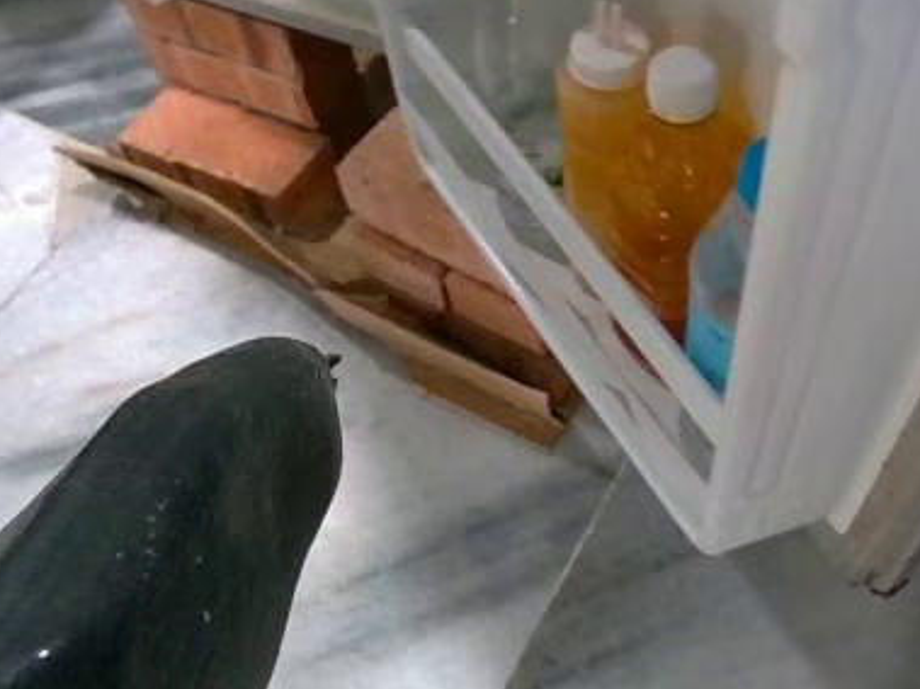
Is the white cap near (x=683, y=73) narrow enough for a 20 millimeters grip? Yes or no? No
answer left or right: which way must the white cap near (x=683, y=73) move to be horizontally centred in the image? Left
